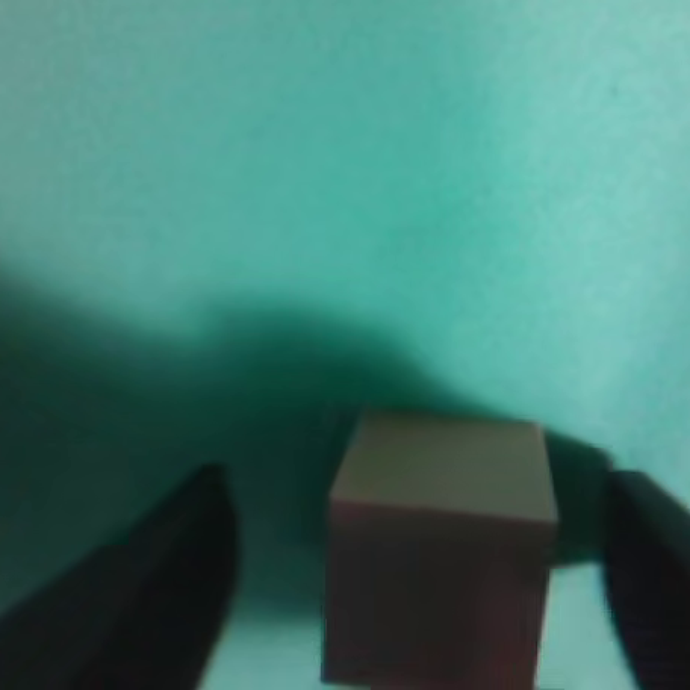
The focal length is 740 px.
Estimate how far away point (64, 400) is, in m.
0.129
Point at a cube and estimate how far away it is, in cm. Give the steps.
Location: (441, 501)
Opposite edges: (328, 545), (552, 560)
Span in the image = sqrt((552 - 328)^2 + (560 - 545)^2) = 225 px
True span: about 2.8 cm
Depth = focal length * true span / span in the image = 740 * 2.8 / 225 = 9.2 cm
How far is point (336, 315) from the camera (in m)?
0.120
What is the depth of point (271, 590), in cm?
13.4
